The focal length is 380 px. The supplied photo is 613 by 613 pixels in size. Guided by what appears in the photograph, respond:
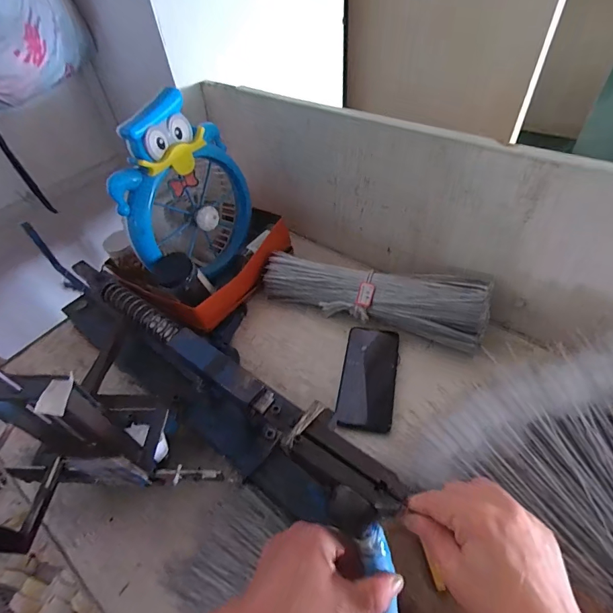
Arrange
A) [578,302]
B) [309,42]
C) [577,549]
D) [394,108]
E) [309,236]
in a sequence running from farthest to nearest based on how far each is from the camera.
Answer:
[394,108] → [309,42] → [309,236] → [578,302] → [577,549]

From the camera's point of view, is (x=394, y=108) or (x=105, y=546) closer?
(x=105, y=546)

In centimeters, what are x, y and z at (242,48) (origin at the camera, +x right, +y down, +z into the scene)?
(-12.4, -49.9, 73.3)

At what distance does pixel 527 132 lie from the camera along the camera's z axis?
6.834 feet

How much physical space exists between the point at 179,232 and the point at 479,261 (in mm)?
462

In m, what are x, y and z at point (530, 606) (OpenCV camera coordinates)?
(0.126, 0.169, 0.213)

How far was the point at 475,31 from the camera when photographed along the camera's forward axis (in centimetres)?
116.1

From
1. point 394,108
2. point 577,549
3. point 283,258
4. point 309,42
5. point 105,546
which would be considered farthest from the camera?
point 394,108

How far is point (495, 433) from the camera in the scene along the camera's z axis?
0.412 metres

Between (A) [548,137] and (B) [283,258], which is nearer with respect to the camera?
(B) [283,258]

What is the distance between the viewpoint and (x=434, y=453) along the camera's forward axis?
0.417 metres

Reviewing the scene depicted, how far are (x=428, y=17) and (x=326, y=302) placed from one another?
3.477ft

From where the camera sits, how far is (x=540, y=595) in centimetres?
21.6

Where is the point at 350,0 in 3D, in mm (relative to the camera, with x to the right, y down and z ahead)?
(135, -940, 1162)

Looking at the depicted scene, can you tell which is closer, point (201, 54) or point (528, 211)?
point (528, 211)

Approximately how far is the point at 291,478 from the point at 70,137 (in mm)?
867

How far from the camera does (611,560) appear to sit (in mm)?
354

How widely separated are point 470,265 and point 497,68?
1029mm

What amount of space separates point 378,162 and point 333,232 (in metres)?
0.171

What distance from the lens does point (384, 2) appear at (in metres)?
1.107

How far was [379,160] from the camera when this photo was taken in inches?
21.74

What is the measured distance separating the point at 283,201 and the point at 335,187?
134 mm

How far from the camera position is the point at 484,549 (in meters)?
0.237
